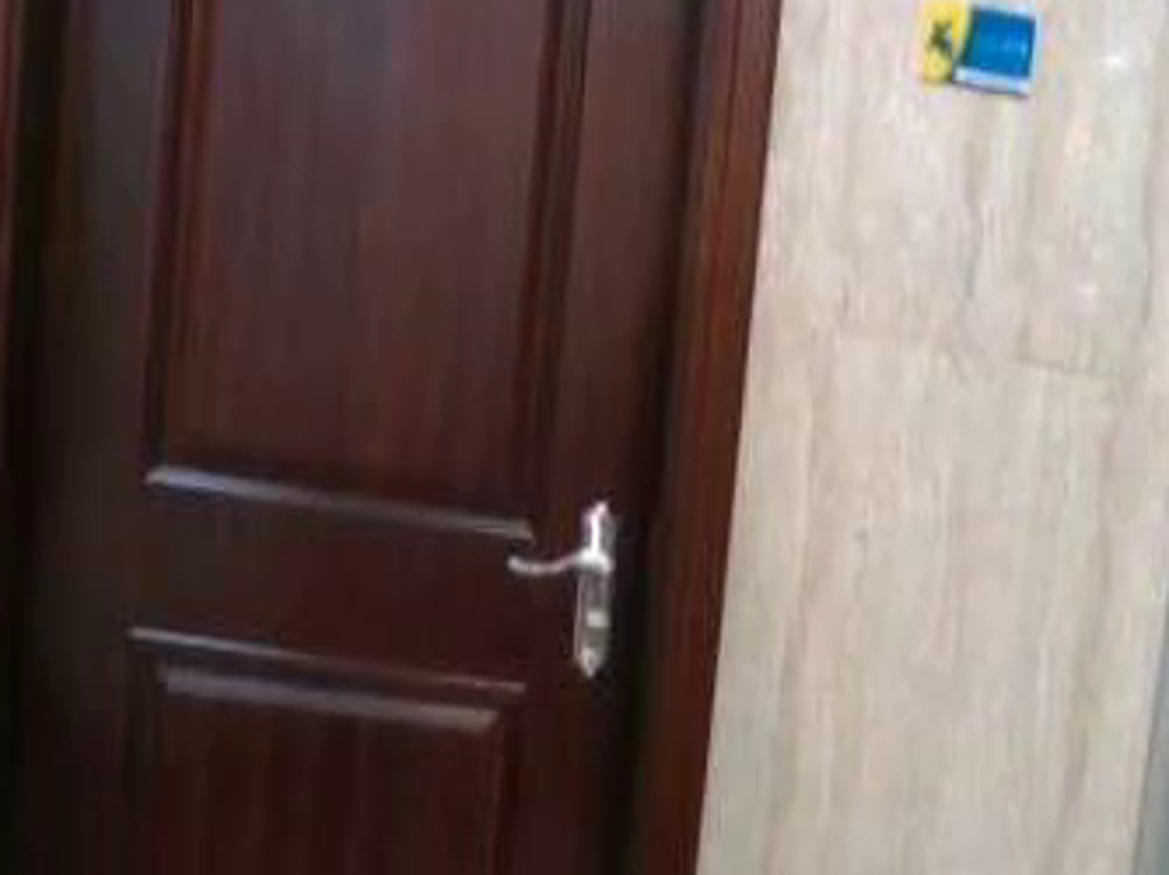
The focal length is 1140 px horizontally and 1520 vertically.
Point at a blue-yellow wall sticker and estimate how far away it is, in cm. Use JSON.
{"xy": [981, 47], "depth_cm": 117.3}
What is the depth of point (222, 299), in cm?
121.6
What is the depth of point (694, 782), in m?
1.157
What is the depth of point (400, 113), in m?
1.224
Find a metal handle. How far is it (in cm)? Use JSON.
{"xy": [593, 572], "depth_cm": 124.1}
